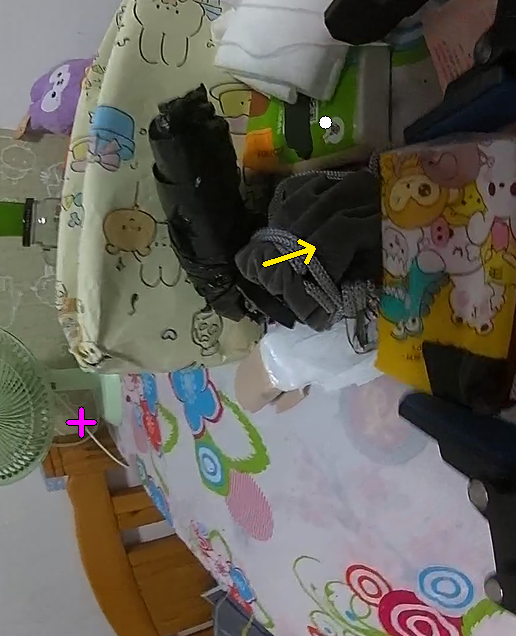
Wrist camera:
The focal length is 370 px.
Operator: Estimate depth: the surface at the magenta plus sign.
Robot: Relative to the camera, the surface at the magenta plus sign sits at a depth of 626 mm.
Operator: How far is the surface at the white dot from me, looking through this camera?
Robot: The surface at the white dot appears at a camera distance of 123 mm.
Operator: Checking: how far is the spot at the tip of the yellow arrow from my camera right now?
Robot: From the viewpoint of this photo, the spot at the tip of the yellow arrow is 112 mm away.
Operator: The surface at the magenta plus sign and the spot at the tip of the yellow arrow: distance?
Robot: The distance of the surface at the magenta plus sign from the spot at the tip of the yellow arrow is about 663 mm.
